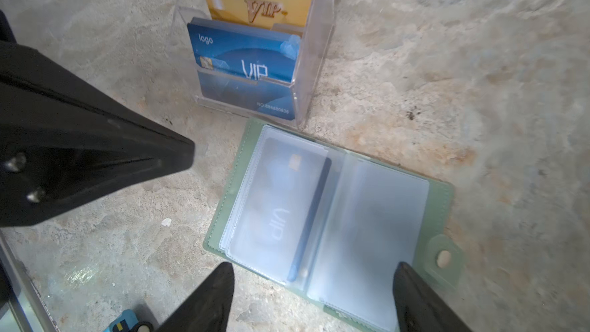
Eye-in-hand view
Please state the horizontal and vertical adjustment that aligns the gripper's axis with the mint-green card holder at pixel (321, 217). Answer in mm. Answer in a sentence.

Aligning the claw with the mint-green card holder at pixel (321, 217) in the gripper frame takes 11 mm right and 27 mm down.

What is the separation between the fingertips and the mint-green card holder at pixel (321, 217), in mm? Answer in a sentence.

From the end effector fingertips to the mint-green card holder at pixel (321, 217) it is 68 mm.

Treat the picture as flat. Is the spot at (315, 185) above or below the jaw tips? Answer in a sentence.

The spot at (315, 185) appears above the jaw tips in the picture.

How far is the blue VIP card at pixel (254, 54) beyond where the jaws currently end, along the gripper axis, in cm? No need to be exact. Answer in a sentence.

Projected onto the approach axis, the distance from the fingertips to the blue VIP card at pixel (254, 54) comes to 11 cm.

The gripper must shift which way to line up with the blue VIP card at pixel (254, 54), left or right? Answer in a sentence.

Horizontally, the blue VIP card at pixel (254, 54) is offset from the gripper to the left.

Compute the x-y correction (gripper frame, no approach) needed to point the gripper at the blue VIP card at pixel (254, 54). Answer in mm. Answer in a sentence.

The in-plane displacement from the gripper axis to the blue VIP card at pixel (254, 54) amounts to 36 mm left and 71 mm up.

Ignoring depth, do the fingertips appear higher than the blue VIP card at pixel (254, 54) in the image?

No.

